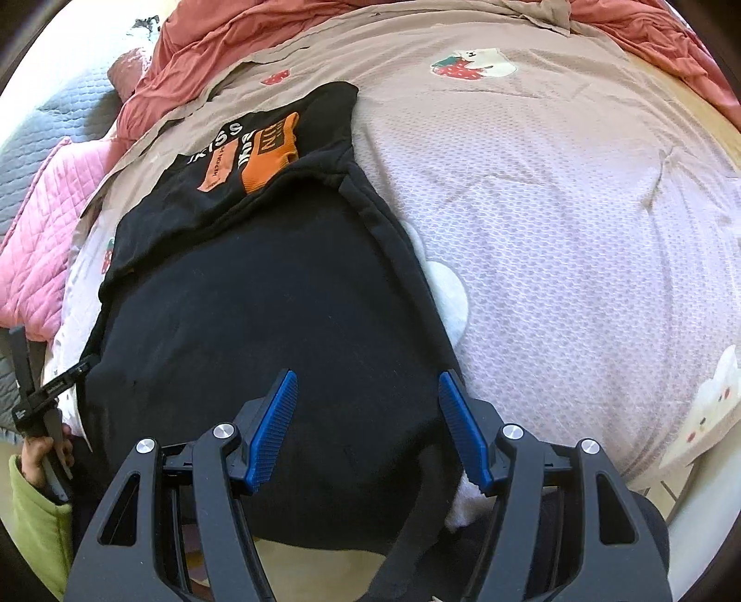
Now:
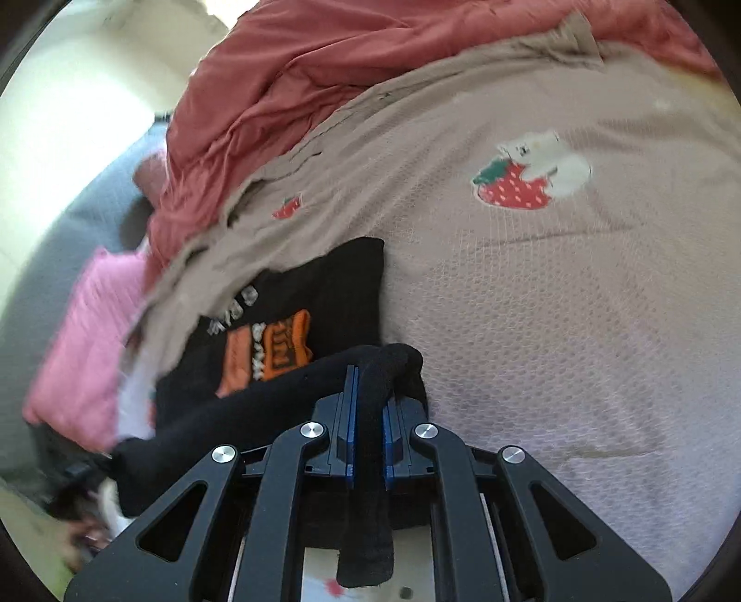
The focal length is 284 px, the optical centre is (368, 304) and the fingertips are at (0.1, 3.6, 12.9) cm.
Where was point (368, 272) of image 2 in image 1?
[345, 99]
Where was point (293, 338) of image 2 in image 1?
[284, 127]
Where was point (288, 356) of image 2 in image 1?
[276, 142]
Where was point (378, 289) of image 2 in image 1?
[353, 106]
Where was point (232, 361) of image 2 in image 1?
[215, 166]
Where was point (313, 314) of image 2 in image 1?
[301, 117]
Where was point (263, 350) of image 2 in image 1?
[251, 145]
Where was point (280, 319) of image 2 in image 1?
[271, 124]
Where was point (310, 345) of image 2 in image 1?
[295, 134]
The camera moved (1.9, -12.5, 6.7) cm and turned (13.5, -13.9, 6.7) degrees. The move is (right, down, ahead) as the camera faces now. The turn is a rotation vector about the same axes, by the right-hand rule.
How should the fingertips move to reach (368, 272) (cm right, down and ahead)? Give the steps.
Match in image 1: (345, 99)
Lens distortion: too large to triangulate
Depth by eye ~ 20.3 cm
Right of the camera = (x - centre x) * depth / focal length = (368 - 368) * 20.3 / 284 = 0.0 cm
Down from the camera = (y - centre y) * depth / focal length = (272 - 304) * 20.3 / 284 = -2.3 cm
Offset = (right, down, depth) - fingertips = (0.0, -2.3, 20.3) - (0.1, 3.6, 12.9) = (-0.1, -5.9, 7.4) cm
Between the fingers? no
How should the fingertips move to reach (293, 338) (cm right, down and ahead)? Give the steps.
Match in image 1: (284, 127)
Lens distortion: too large to triangulate
Depth by eye ~ 20.0 cm
Right of the camera ~ -5.4 cm
Down from the camera ~ 2.5 cm
Offset = (right, down, depth) - fingertips = (-5.4, 2.5, 20.0) - (0.1, 3.6, 12.9) = (-5.5, -1.1, 7.1) cm
Between the fingers? no
